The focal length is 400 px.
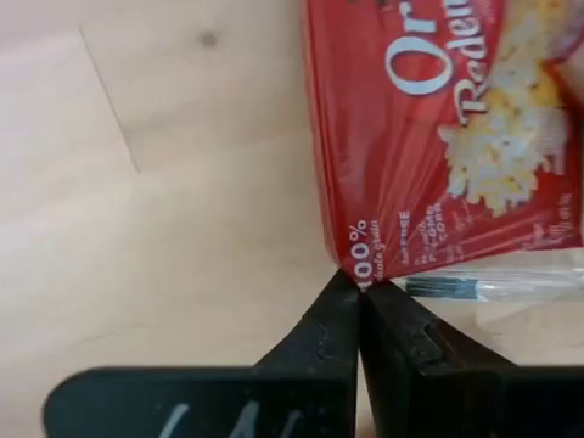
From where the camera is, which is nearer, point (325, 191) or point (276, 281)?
point (325, 191)

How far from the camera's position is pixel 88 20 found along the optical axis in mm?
116

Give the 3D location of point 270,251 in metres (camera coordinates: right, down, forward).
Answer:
(-0.007, 0.011, 0.132)

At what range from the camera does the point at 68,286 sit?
13.0 cm

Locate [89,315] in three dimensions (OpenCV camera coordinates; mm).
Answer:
(-65, 31, 132)

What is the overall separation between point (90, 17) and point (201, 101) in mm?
37

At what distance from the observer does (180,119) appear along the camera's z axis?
4.83 inches

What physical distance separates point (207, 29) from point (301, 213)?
0.204 feet

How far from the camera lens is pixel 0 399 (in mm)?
135

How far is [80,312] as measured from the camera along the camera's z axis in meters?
0.132

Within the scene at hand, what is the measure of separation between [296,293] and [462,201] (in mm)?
62

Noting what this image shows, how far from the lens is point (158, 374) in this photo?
1.41 inches

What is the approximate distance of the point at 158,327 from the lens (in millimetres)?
135

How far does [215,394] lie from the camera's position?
0.036m

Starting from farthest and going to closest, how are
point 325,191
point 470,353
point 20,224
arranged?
point 20,224 → point 325,191 → point 470,353

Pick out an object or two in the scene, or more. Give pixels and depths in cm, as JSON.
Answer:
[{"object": "bag", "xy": [353, 270], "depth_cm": 10.2}]

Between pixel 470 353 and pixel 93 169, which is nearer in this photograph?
pixel 470 353

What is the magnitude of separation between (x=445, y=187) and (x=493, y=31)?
0.045 metres
